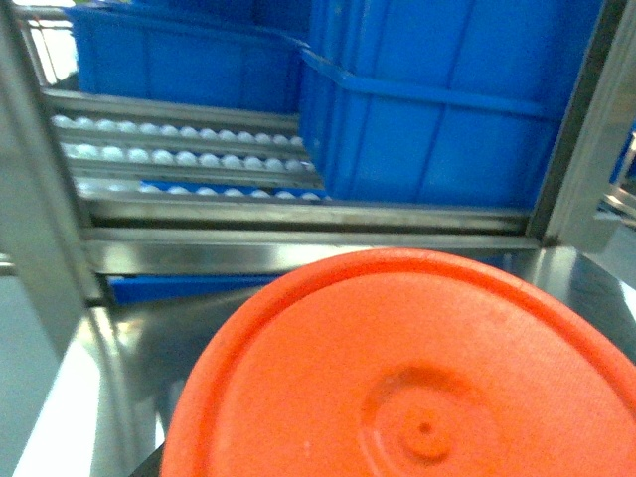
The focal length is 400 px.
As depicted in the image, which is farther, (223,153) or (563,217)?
(223,153)

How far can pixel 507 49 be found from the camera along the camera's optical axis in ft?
1.635

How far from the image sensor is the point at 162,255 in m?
0.443

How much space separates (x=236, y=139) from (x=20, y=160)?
18.92 inches

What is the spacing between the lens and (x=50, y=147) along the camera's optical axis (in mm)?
366

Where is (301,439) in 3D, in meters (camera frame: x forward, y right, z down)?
(0.072, -0.004, 0.035)

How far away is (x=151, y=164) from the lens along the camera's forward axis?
0.637 metres

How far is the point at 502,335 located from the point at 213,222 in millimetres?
437

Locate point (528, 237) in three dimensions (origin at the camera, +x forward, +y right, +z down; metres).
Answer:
(0.574, 0.295, -0.015)

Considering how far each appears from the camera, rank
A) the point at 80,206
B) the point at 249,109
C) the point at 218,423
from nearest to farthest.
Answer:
the point at 218,423
the point at 80,206
the point at 249,109

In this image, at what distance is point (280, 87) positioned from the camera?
920 millimetres

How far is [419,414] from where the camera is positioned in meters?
0.075

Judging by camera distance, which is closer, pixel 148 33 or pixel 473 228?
pixel 473 228

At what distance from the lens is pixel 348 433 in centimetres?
7.3

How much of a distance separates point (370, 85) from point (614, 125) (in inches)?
12.03

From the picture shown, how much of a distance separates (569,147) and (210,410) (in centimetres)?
55.4

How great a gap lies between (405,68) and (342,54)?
84mm

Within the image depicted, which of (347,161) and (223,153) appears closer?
(347,161)

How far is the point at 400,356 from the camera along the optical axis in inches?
3.26

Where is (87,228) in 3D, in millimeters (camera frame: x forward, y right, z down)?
(428, -254, -20)

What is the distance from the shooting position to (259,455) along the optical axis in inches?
2.75

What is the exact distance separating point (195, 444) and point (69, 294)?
17.19 inches

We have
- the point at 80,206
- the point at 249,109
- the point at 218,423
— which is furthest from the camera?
the point at 249,109
